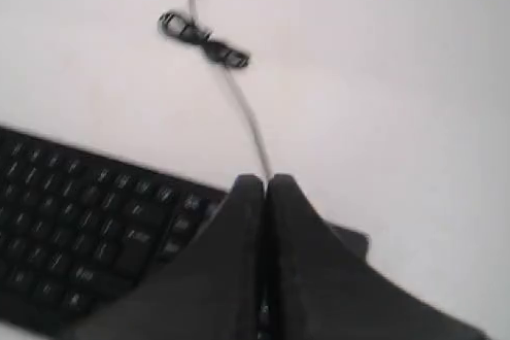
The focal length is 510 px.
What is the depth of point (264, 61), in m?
0.514
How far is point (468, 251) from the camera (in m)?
0.383
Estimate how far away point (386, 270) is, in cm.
37.9
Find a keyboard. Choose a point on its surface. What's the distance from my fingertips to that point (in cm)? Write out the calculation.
Where the fingertips would meet: pixel (263, 238), depth ≈ 12.0 cm
Keyboard: pixel (45, 230), depth ≈ 39.3 cm
Forward = object depth - fingertip depth = 39.3 - 12.0 = 27.3 cm
Right of the fingertips ≈ -16.4 cm
Down from the fingertips ≈ 7.0 cm
Straight-line distance = √(forward² + right² + down²) = √(27.3² + (-16.4)² + 7.0²) = 32.6 cm
